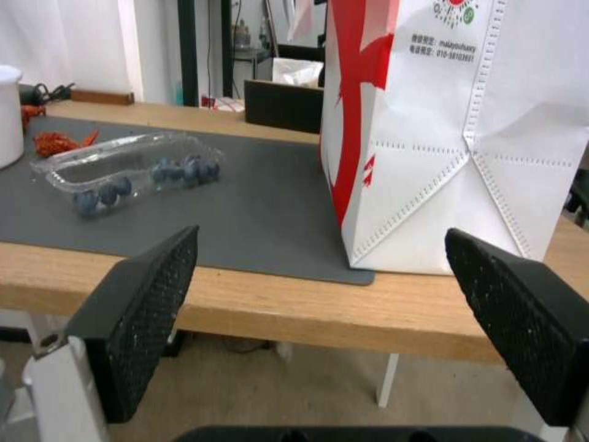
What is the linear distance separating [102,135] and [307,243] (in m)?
0.48

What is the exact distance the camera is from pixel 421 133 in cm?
25.3

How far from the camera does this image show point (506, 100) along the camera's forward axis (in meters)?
0.25

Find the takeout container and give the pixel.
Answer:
[131,168]

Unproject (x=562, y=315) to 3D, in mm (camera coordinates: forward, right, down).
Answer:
(72, 65, 17)

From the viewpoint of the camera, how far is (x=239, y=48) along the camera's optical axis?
181.8 cm

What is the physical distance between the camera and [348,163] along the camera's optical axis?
30.0 cm

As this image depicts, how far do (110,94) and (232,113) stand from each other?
333mm

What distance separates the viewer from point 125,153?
18.30 inches

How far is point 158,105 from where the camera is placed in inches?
32.89

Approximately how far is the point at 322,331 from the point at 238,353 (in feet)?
3.42

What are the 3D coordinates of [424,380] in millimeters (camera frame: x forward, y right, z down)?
(1188, 517, 473)

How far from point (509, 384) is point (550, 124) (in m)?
1.30

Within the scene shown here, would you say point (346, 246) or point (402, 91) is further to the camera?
point (346, 246)

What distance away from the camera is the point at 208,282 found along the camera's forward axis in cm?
26.8

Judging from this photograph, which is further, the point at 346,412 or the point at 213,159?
the point at 346,412

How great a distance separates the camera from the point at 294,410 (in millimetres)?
1045

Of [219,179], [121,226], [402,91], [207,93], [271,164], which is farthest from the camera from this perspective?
[207,93]
